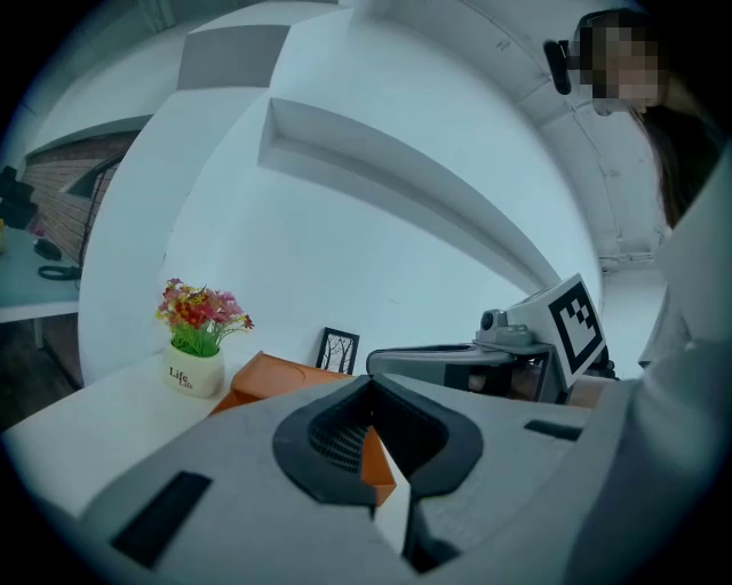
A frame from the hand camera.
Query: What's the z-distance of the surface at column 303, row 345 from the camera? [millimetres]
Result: The estimated depth of the surface at column 303, row 345 from the camera is 487 mm.
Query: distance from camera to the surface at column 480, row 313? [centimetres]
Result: The surface at column 480, row 313 has a depth from the camera of 70.0 cm.
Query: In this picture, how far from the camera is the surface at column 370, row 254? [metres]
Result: The surface at column 370, row 254 lies at roughly 0.545 m from the camera.
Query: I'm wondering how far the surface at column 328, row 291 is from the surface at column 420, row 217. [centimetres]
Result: The estimated distance from the surface at column 328, row 291 to the surface at column 420, row 217 is 42.5 cm.
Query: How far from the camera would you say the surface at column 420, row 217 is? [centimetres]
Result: The surface at column 420, row 217 is at a depth of 59.6 cm.
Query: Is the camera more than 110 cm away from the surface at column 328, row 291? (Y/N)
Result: N.
